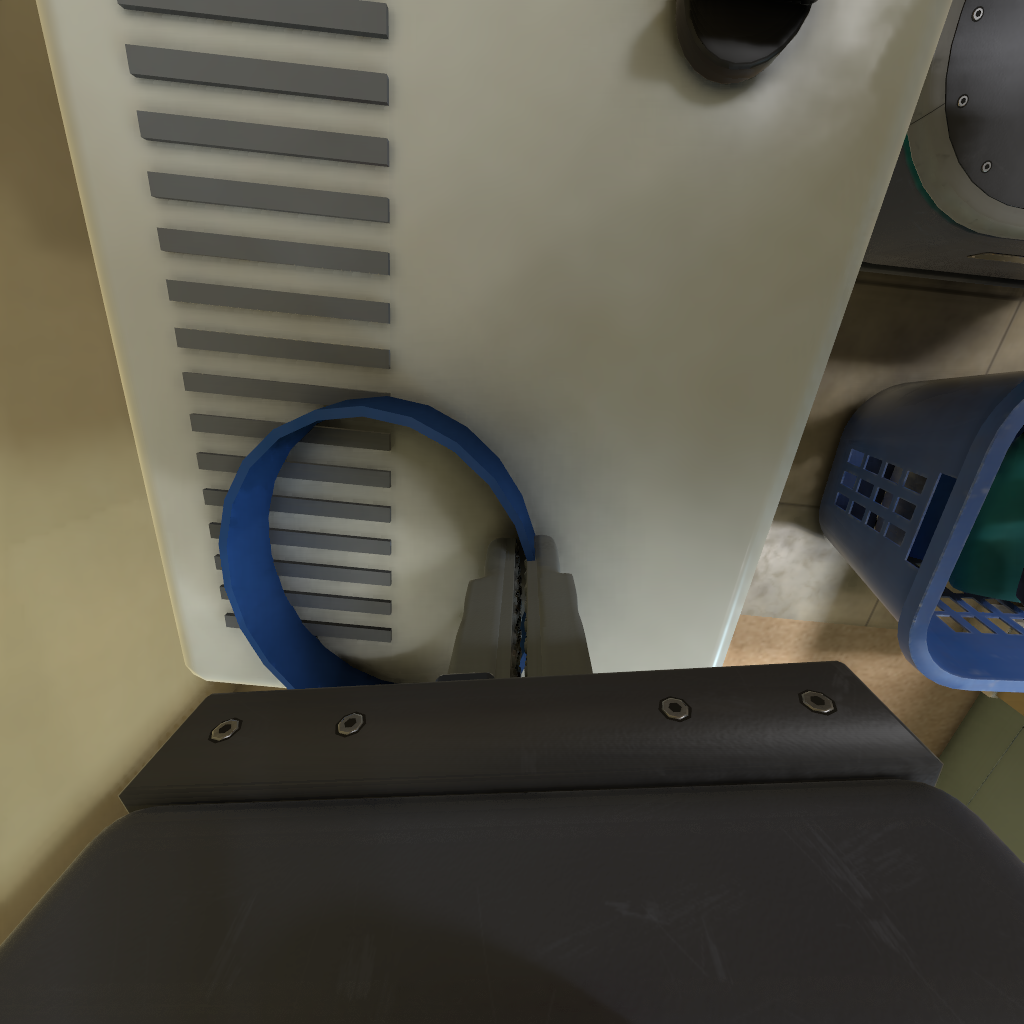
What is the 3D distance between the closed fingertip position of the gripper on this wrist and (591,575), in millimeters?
30

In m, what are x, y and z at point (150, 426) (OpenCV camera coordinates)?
(-0.130, -0.031, 0.155)

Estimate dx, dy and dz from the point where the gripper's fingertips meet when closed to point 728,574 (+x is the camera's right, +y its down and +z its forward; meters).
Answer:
(0.082, 0.007, 0.008)

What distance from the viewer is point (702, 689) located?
0.07m

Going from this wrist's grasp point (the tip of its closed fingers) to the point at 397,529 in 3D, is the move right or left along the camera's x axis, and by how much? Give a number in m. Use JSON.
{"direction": "left", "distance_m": 0.049}

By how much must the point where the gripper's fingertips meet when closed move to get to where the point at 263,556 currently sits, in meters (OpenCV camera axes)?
(-0.100, -0.001, 0.002)

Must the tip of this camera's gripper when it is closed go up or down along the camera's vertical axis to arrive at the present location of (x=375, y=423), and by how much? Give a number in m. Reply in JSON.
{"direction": "up", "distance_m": 0.049}

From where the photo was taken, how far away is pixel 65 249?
244 mm

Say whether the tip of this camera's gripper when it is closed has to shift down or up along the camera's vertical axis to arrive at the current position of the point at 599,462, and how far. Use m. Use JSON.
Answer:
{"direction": "up", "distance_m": 0.036}

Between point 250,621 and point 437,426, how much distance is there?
101mm

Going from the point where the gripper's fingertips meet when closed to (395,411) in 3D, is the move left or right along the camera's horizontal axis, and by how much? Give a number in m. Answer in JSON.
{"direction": "left", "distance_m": 0.039}

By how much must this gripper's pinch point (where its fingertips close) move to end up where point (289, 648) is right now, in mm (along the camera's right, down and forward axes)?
(-92, 36, 7)

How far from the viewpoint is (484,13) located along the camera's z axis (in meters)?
0.11

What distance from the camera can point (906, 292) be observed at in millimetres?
599

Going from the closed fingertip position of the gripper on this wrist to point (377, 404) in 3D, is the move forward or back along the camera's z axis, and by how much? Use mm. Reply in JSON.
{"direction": "back", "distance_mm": 33}

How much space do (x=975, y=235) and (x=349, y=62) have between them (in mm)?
546

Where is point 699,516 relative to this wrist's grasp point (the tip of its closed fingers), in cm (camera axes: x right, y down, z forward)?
(6.6, -1.6, 0.0)

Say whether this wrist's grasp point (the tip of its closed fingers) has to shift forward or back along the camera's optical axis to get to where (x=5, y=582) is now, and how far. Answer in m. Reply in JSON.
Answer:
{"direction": "forward", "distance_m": 0.068}

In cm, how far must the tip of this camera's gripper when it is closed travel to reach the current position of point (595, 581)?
3.3

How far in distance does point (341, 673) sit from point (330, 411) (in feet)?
0.38
